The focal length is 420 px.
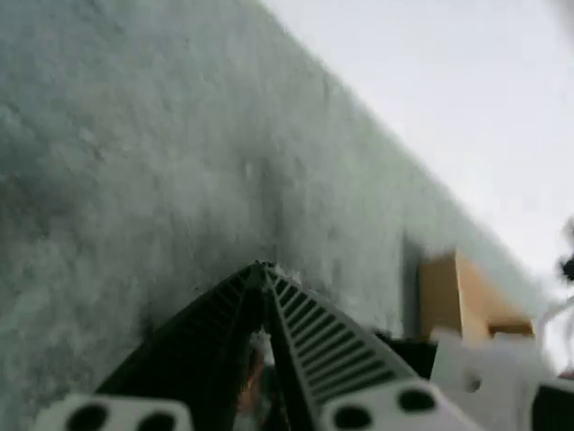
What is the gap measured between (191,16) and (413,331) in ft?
1.05

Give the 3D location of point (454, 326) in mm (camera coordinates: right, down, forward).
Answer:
(136, 90, 341)

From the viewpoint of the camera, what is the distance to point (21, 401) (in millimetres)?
154

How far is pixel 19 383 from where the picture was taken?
15.6 cm

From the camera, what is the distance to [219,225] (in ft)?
0.84

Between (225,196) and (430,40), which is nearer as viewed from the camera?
(225,196)

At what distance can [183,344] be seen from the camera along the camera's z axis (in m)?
0.10

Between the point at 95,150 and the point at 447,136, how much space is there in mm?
431

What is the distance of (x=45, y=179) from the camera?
0.20 m

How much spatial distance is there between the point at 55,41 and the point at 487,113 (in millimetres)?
449

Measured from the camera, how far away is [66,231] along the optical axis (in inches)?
7.54

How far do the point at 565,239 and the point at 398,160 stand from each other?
1.083 feet

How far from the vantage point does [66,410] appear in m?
0.07

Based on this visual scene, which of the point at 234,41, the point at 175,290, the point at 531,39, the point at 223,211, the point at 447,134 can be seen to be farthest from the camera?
the point at 447,134

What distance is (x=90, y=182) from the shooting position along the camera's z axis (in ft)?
0.69

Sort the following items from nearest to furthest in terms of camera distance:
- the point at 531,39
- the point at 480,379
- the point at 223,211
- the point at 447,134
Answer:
the point at 480,379 < the point at 223,211 < the point at 531,39 < the point at 447,134

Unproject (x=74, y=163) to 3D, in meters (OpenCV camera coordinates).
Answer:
(-0.106, -0.026, 0.208)

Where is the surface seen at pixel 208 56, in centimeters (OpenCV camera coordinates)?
(-6.2, -12.5, 32.9)

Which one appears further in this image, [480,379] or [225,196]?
[225,196]

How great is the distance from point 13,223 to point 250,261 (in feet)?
0.42

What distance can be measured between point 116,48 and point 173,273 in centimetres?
15.1

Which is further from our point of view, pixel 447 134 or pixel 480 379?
pixel 447 134

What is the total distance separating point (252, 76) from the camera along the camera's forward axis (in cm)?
36.1
